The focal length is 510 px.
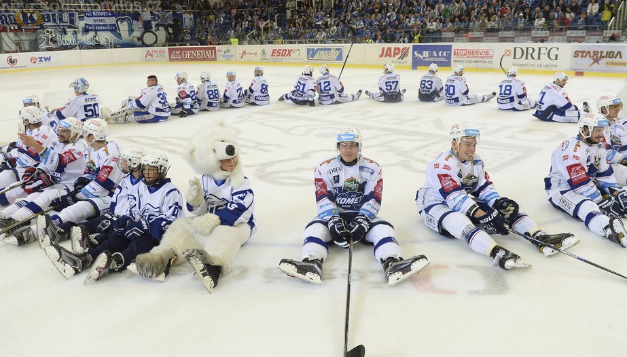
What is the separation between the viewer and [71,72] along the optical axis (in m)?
25.8

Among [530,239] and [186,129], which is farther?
[186,129]

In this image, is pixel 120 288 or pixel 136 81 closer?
pixel 120 288

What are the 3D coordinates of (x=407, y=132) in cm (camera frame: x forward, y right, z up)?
(1078, 202, 98)

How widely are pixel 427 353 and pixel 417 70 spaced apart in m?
21.3

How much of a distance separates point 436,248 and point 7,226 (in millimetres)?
4550

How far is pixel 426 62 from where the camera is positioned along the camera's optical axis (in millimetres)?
23199

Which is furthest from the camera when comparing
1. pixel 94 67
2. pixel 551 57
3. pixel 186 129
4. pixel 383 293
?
pixel 94 67

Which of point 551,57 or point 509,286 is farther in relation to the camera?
point 551,57

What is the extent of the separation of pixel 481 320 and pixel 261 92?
1209 centimetres

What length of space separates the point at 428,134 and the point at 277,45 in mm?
20330

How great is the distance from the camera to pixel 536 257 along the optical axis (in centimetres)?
480

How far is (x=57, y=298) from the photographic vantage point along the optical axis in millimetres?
4279

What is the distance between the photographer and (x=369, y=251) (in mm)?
5054

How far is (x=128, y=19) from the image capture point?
34.8m

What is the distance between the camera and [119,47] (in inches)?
1347

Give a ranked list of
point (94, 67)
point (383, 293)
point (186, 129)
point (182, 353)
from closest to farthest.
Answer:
point (182, 353), point (383, 293), point (186, 129), point (94, 67)

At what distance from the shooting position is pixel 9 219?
18.3 feet

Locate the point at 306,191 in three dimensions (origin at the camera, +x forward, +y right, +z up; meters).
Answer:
(7.12, -0.10, -0.18)

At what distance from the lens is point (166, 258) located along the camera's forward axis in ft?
14.5

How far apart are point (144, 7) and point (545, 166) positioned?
3458 centimetres

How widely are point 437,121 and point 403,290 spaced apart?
27.3 ft

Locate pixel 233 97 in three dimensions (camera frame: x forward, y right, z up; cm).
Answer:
(1458, -231, 234)
